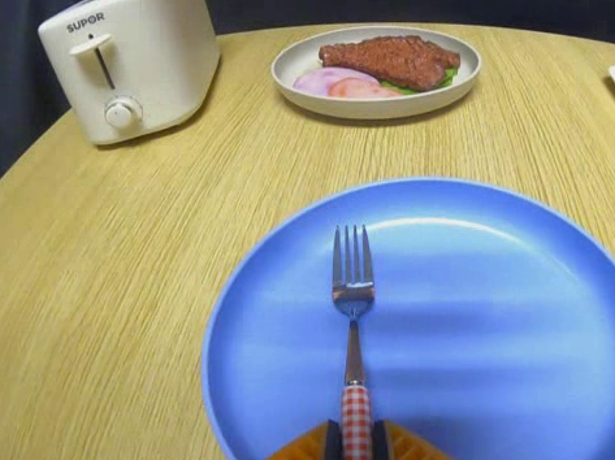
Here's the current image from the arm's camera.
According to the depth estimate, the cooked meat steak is 35.8 centimeters from the camera.
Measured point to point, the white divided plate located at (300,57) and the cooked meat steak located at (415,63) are 12.8 centimeters apart.
